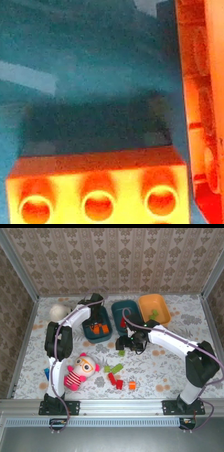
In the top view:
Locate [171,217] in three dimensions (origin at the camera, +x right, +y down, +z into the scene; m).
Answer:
(0.016, 0.028, 0.116)

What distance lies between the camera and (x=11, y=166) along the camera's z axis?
5.18 inches

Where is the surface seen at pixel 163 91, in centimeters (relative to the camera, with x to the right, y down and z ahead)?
(1.5, -0.6, 13.0)

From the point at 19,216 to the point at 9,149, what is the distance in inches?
1.03

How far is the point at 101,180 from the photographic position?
115 millimetres

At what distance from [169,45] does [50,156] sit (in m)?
0.049

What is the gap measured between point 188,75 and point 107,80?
0.93 inches

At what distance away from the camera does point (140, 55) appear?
0.127 metres

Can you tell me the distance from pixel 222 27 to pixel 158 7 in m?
0.033

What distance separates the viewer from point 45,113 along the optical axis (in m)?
0.129

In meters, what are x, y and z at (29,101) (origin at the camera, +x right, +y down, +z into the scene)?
(-0.025, -0.003, 0.128)

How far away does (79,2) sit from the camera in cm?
12.4

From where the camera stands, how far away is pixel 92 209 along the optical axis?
0.374ft

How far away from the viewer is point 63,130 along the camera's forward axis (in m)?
0.131

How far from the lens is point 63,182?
11.4cm

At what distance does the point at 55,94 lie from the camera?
0.421 ft

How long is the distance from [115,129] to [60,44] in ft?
0.100

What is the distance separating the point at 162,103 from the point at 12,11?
0.052 m
